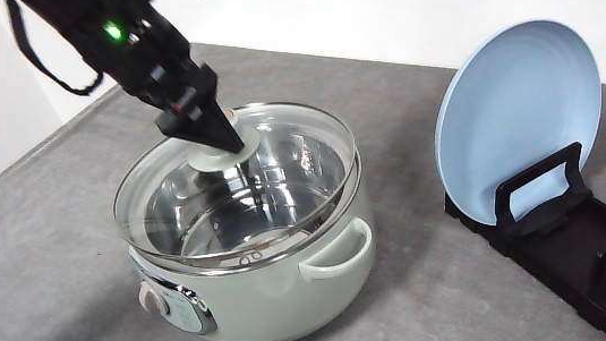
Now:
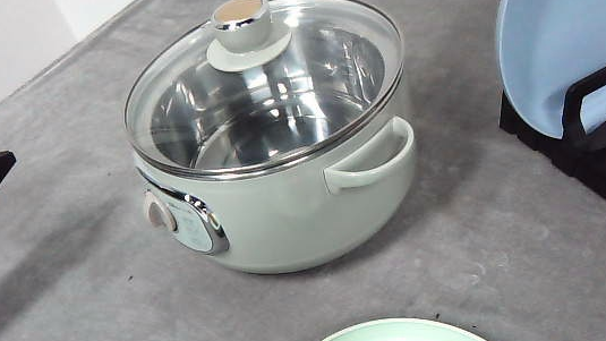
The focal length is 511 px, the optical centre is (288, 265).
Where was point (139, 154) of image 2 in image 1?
[134, 248]
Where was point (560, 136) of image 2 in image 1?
[494, 223]
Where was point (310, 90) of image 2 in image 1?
[283, 180]
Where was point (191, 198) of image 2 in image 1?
[183, 289]
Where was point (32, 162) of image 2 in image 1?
[23, 242]
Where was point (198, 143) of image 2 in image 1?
[183, 232]
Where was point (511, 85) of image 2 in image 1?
[449, 184]
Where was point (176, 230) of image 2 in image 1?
[168, 314]
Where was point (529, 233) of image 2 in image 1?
[473, 308]
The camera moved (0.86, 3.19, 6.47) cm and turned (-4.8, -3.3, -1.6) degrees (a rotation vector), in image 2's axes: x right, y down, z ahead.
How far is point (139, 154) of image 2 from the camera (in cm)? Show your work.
In image 1: (134, 248)
Lens distortion: small
With the camera's turn undone = (134, 248) rotated by (4.8, 3.3, 1.6) degrees = (166, 202)
Disparity in y = 202 - 154 = 48 px
Pixels from centre = 202 - 265 = -63 px
Depth = (focal length · move down - pixels from centre · move ahead) / disparity = (511 · 3.19 - (-63) · 6.47) / 48 = (1630.09 - (-407.61)) / 48 = 2037.7 / 48 = 42.5 cm
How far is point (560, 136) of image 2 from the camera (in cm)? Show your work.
In image 1: (494, 223)
Lens distortion: small
With the camera's turn undone = (494, 223) rotated by (4.8, 3.3, 1.6) degrees = (533, 184)
Disparity in y = 184 - 136 = 48 px
Pixels from centre = 184 - 265 = -81 px
Depth = (focal length · move down - pixels from centre · move ahead) / disparity = (511 · 3.19 - (-81) · 6.47) / 48 = (1630.09 - (-524.07)) / 48 = 2154.16 / 48 = 44.9 cm
